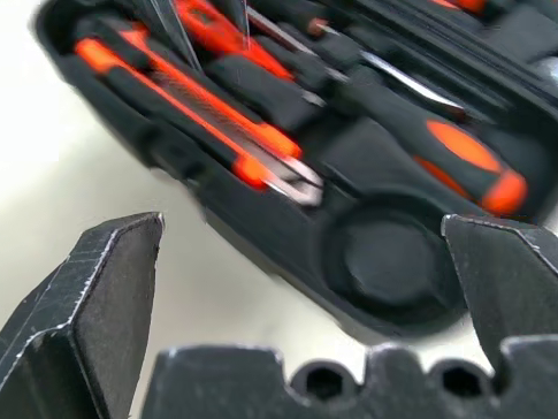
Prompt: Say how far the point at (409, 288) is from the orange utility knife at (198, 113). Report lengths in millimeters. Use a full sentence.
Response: From the point at (409, 288) to the orange utility knife at (198, 113) it is 114 millimeters.

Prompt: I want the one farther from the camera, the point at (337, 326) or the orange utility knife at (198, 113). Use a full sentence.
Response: Of the two, the point at (337, 326) and the orange utility knife at (198, 113), the farther is the orange utility knife at (198, 113).

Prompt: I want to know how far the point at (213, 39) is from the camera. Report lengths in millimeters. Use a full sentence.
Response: The distance from the camera to the point at (213, 39) is 226 millimeters.

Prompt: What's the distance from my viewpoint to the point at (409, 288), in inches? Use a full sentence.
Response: The camera sees the point at (409, 288) at a depth of 6.3 inches.

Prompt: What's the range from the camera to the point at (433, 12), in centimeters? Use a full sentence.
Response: The point at (433, 12) lies at roughly 22.6 centimeters from the camera.

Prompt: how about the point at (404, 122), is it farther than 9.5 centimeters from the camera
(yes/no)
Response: yes

